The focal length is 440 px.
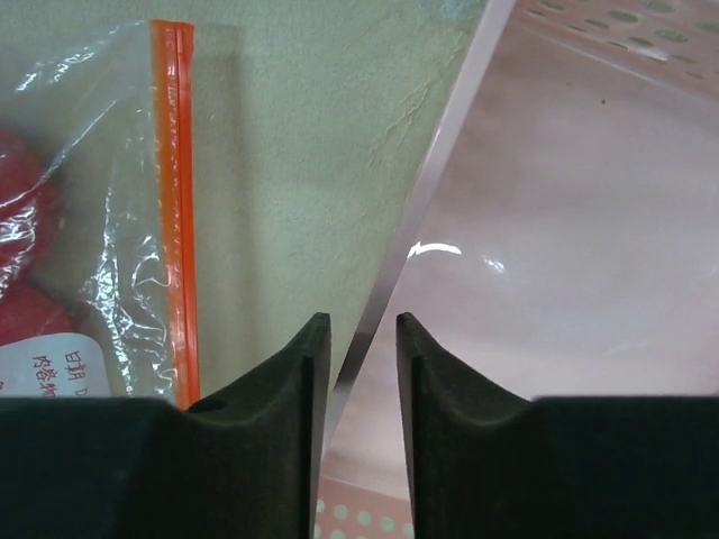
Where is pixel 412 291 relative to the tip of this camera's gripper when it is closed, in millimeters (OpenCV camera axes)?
(24, -8, 69)

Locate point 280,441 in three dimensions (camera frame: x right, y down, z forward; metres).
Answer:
(-0.012, 0.024, 0.063)

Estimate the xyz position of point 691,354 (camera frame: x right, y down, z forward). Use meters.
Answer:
(0.169, 0.041, 0.227)

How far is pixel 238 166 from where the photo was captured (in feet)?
0.640

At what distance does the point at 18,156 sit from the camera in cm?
19.4

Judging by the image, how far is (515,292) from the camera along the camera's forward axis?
0.215 m

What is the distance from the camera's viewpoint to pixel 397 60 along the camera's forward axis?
0.172 m

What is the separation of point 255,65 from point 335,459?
0.225 metres

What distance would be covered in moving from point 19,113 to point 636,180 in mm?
269

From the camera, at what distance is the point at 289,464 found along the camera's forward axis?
0.070 meters

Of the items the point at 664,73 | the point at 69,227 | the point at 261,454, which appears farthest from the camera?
the point at 69,227

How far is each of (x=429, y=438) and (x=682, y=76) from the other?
0.181 meters

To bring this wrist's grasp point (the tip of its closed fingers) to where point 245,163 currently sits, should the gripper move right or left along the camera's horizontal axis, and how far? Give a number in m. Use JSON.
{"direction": "left", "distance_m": 0.052}

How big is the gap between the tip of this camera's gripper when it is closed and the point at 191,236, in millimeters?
81

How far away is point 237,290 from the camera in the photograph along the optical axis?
22.4 centimetres

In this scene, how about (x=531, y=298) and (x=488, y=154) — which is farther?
(x=531, y=298)

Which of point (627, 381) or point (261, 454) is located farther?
point (627, 381)

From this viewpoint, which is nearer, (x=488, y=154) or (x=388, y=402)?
(x=488, y=154)

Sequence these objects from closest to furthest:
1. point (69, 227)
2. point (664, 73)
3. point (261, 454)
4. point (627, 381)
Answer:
1. point (261, 454)
2. point (664, 73)
3. point (69, 227)
4. point (627, 381)

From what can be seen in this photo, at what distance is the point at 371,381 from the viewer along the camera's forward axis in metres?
0.246

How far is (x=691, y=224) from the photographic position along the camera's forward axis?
0.640 feet

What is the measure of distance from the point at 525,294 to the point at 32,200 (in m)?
0.238

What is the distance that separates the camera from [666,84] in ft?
0.560

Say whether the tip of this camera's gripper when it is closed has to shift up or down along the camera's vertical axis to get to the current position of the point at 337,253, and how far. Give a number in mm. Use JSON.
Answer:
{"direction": "up", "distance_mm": 26}

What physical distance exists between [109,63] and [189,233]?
0.254ft

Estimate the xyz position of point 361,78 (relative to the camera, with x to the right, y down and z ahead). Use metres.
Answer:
(-0.002, -0.079, 0.176)

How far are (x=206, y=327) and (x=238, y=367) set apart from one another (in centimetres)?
3.0
